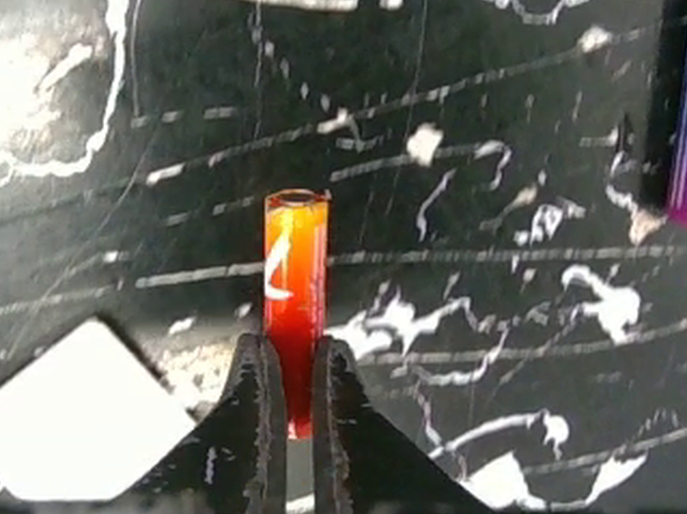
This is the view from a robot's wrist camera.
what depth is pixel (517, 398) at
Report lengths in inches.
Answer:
7.1 inches
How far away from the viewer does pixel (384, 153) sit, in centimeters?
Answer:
15.5 centimeters
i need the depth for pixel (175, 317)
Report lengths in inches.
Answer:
6.3 inches
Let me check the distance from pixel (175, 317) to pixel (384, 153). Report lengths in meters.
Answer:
0.050 meters
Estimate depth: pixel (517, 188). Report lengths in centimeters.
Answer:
16.3 centimeters
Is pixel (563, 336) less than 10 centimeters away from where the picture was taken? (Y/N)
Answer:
N
